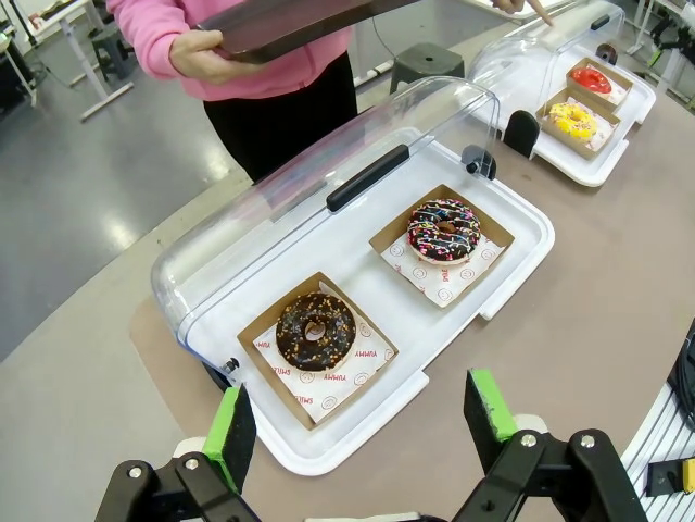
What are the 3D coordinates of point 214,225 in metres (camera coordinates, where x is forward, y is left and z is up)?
(0.346, 0.122, 0.037)

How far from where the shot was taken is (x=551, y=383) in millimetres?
413

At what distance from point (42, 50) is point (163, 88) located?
3775mm

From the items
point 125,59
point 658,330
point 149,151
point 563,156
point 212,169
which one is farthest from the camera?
point 125,59

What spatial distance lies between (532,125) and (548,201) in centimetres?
12.2

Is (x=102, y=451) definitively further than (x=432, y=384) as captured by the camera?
Yes

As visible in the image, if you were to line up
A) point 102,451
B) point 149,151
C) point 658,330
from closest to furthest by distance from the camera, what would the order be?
point 658,330 < point 102,451 < point 149,151

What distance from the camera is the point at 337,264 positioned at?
0.511 meters

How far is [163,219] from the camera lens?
5.867ft

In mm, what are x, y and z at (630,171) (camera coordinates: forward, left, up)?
(557, -504, 169)

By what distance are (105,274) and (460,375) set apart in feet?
5.806

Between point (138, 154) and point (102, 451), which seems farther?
point (138, 154)

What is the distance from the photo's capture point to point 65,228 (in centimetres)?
184.9

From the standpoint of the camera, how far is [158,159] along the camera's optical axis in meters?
2.032

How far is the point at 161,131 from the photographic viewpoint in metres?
2.169

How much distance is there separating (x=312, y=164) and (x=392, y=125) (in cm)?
8.9

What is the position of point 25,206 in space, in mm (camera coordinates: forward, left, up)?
(2020, 2203, 413)

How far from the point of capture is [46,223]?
74.66 inches

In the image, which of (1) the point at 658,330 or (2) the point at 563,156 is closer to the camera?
(1) the point at 658,330

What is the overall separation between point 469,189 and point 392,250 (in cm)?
15.4

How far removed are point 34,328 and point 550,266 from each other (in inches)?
85.83

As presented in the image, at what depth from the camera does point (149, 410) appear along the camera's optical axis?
4.279 feet

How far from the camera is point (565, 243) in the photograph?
501mm
